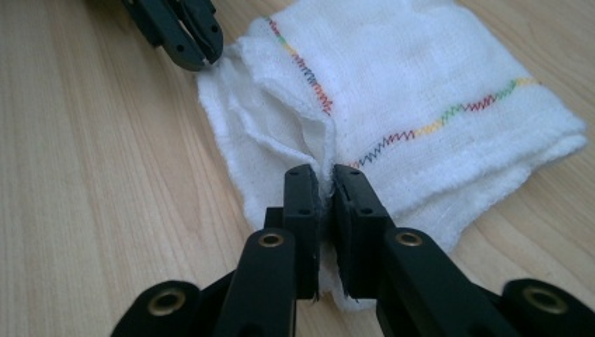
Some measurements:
### depth from camera for the cloth at (421, 106)
About 11.4 cm.

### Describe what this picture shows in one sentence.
A black gripper is pinching a white cloth with multicoloured zigzag stitching on a light wooden surface, with another black gripper at the top left.

### Where along the depth axis is the surface at (566, 194), counting from the camera?
About 13.8 cm.

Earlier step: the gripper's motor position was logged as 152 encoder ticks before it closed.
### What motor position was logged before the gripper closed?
The logged motor position was 152 encoder ticks.

### Say the depth of the surface at (39, 122).
About 15.6 cm.

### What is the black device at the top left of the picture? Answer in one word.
Gripper

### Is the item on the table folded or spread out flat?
It is folded into layers.

### Where along the depth axis is the surface at (331, 198), counting from the camera?
About 9.4 cm.

